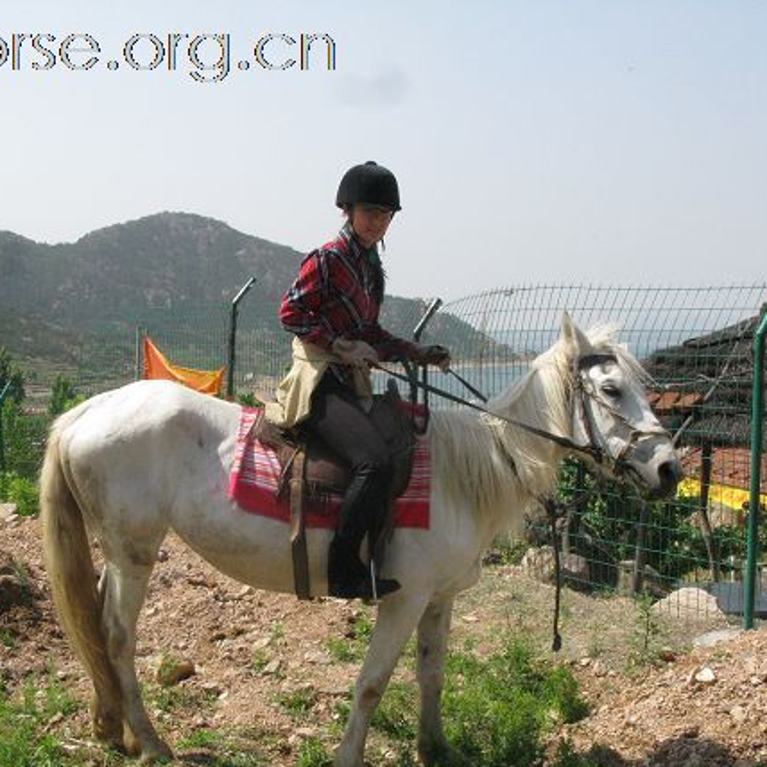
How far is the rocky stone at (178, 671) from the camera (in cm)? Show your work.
Edges: (155, 671), (196, 671)
True size ≈ 26.7 cm
Apparent size = 196 − 155 = 41 px
Focal length ≈ 1020 px
Depth = focal length × true size ÷ apparent size = 1020 × 26.7 ÷ 41 = 664.2 cm
